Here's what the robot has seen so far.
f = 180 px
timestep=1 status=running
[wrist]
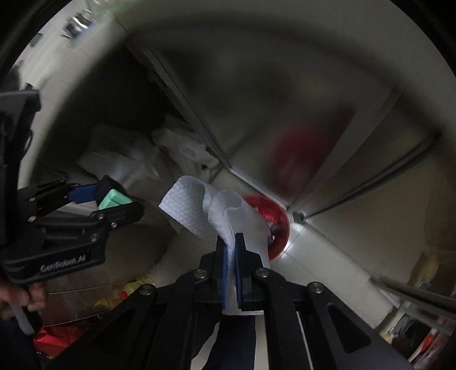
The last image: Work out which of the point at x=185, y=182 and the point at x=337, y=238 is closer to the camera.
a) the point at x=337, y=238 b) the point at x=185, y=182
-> b
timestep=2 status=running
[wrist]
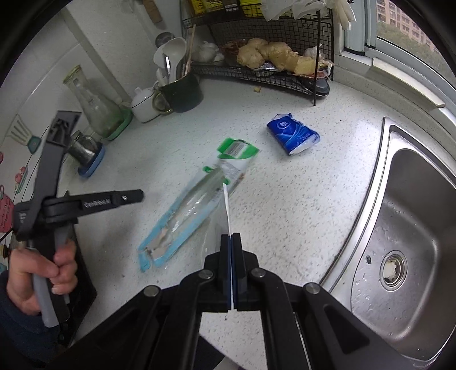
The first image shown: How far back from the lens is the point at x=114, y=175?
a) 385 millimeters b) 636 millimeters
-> a
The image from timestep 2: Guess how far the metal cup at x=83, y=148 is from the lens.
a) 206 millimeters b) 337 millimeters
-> b
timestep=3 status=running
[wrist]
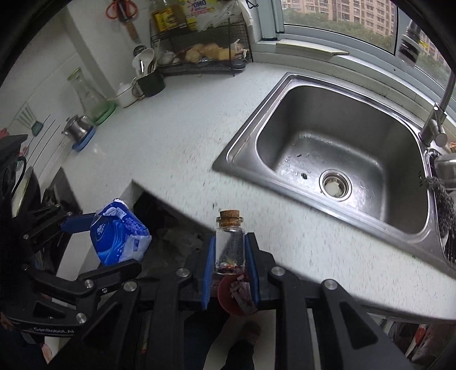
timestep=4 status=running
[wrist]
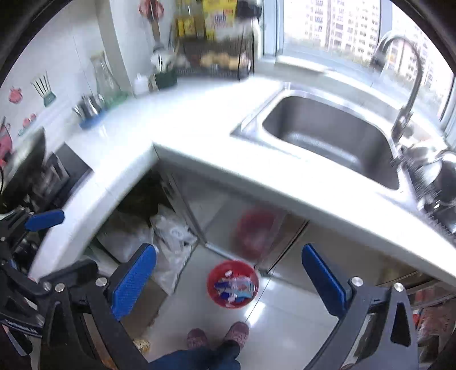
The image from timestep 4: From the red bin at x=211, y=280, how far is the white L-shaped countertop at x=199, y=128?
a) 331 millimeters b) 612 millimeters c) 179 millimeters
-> b
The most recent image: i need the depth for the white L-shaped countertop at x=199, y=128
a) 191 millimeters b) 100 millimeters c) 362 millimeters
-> c
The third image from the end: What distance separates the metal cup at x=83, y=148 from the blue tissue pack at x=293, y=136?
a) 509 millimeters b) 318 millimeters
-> a
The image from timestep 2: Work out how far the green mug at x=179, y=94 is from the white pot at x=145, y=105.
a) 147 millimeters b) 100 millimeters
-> b
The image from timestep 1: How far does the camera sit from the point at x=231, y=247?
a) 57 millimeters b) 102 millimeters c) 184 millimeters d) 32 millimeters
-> b
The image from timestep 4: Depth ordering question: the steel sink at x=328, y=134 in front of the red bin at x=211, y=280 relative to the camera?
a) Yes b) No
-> a
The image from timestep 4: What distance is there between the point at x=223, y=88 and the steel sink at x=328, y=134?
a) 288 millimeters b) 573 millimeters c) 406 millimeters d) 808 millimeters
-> c
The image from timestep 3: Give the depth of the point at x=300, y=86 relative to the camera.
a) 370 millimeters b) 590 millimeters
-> a
